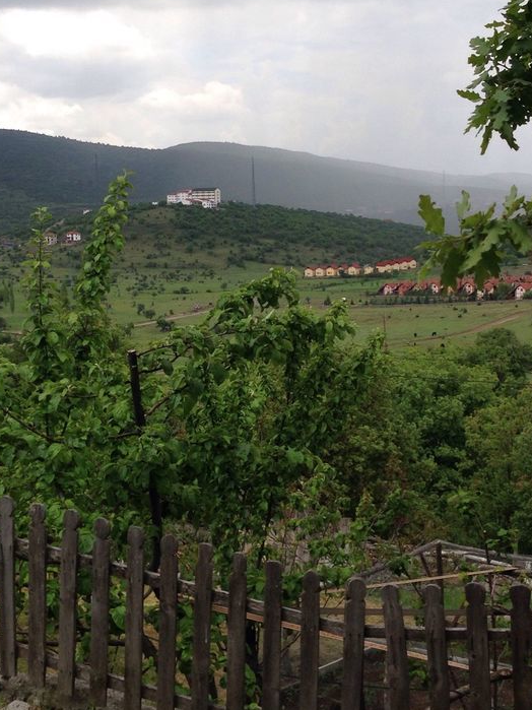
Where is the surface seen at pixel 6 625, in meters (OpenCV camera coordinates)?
(-2.04, 2.12, 6.54)

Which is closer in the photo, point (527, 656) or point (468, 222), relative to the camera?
point (468, 222)

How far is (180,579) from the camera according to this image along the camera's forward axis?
588 centimetres

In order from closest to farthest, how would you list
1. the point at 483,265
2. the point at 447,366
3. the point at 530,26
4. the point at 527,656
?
the point at 483,265 < the point at 530,26 < the point at 527,656 < the point at 447,366

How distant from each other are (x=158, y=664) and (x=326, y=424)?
9.22ft

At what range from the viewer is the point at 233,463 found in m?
6.82

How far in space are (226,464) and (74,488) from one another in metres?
1.27

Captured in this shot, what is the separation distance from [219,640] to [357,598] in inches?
66.6

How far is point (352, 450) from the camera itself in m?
30.7

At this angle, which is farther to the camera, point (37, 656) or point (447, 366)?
point (447, 366)

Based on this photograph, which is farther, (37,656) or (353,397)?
(353,397)

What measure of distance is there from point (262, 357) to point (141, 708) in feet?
9.19

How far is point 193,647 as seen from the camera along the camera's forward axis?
19.2 feet

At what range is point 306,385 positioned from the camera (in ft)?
25.5

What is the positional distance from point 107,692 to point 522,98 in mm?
4978

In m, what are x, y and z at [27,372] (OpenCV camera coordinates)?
(-1.98, 0.14, 6.86)

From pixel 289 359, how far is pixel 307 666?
9.03ft

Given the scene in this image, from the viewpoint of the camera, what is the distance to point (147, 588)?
6.56 metres

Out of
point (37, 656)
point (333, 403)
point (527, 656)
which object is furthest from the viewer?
point (333, 403)

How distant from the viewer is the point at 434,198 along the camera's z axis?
308cm

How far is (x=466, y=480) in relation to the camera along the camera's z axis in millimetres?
41107

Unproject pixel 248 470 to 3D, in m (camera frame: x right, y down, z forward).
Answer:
(-0.15, 0.96, 7.00)

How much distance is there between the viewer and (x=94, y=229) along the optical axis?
27.4 ft
